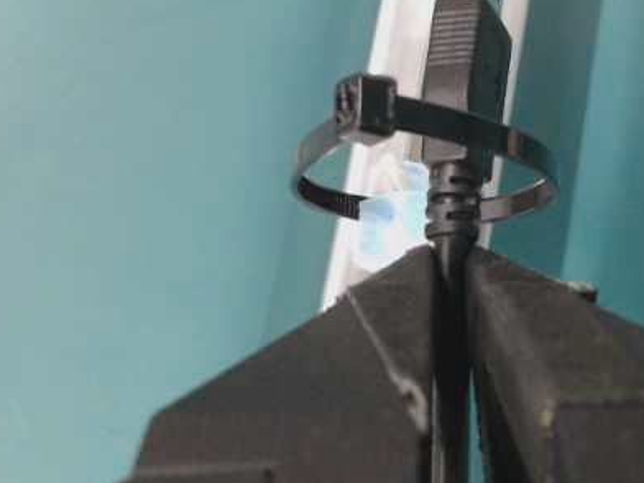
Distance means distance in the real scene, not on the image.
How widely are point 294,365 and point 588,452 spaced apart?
0.099 feet

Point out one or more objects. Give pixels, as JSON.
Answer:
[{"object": "wire", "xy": [450, 329]}]

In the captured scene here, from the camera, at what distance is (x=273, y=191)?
0.229 metres

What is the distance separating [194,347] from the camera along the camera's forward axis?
222mm

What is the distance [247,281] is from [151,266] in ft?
0.065

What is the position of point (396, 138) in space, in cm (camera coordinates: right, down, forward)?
(1.4, -1.9, 20.1)

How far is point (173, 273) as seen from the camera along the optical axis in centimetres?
22.5

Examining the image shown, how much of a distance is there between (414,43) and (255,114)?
4.2 cm

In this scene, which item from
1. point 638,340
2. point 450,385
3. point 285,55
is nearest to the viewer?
point 638,340

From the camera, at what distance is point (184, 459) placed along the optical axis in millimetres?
82

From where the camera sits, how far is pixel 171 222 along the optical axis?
0.746ft

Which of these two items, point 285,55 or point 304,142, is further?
point 285,55

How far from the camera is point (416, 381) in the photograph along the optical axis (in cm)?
9.7

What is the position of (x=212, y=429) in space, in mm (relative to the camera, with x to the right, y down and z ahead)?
(-9, 15, 86)

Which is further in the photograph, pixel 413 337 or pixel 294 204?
pixel 294 204

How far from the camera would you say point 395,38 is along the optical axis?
0.208m

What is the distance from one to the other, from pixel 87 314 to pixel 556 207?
0.333 ft

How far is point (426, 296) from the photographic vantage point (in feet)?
0.404
